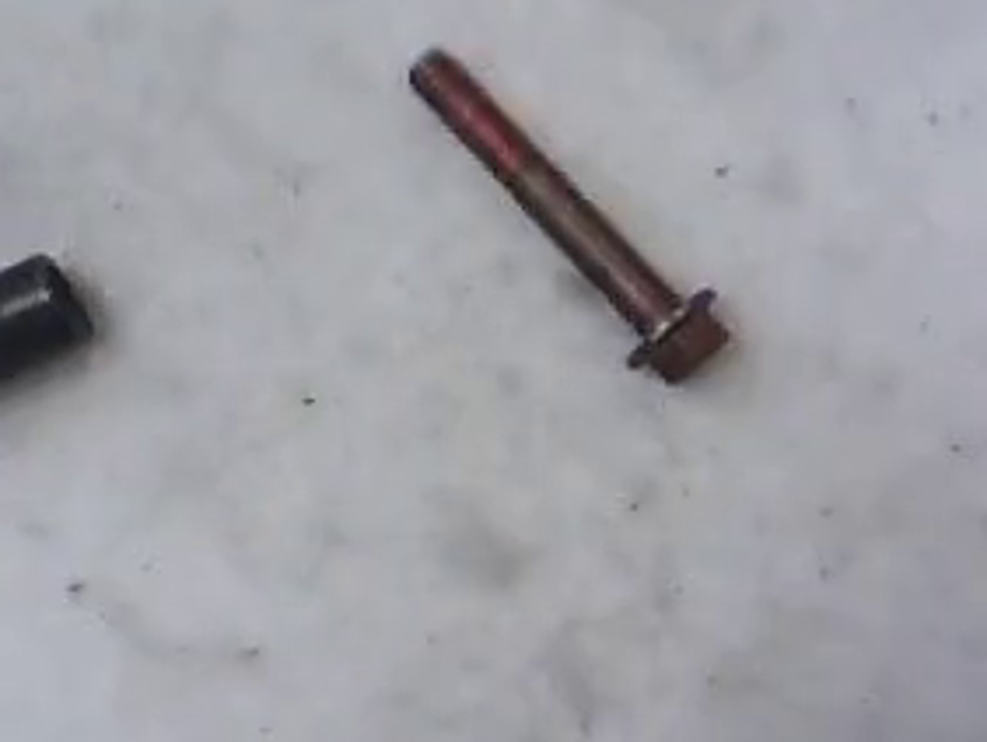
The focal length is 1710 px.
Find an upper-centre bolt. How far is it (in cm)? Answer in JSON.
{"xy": [568, 215], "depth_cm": 29.7}
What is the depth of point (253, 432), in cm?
30.7
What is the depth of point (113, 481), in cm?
30.7
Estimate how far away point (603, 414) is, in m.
0.307
